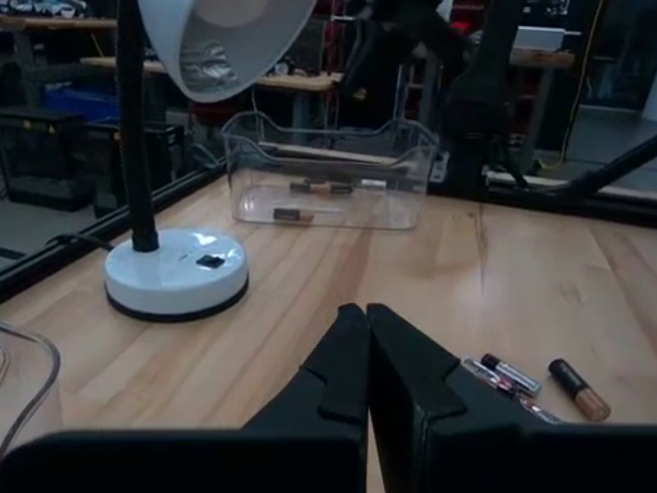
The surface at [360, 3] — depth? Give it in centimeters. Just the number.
49.8
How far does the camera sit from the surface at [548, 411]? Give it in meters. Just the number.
0.320
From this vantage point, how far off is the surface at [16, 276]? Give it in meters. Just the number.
0.404
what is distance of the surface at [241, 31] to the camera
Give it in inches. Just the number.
13.0
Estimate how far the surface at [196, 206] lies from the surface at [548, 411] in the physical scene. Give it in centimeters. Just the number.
46.6
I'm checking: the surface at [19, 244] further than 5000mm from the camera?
No
